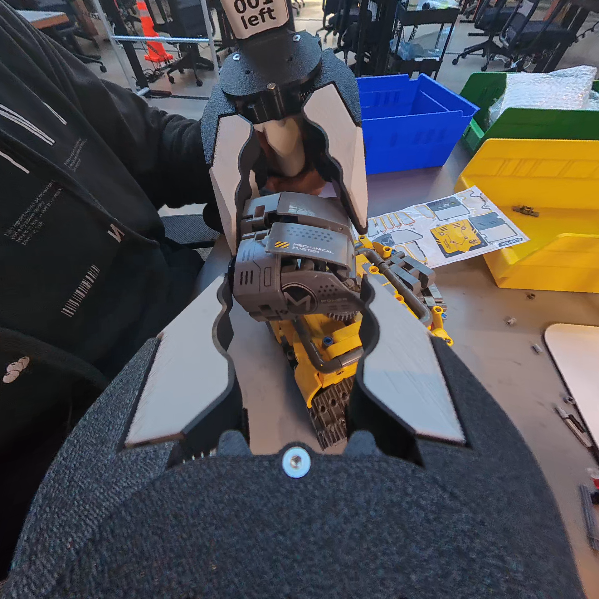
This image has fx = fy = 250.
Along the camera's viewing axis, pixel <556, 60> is 256.8 cm out.
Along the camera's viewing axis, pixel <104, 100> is 28.3 cm out.
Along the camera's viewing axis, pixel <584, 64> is 313.3 cm out.
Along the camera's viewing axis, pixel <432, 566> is 3.9 cm out.
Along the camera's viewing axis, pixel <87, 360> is 20.8 cm out.
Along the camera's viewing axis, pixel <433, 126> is 44.0 cm out.
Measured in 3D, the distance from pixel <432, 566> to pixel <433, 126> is 57.0 cm.
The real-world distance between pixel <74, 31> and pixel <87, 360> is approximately 562.7 cm.
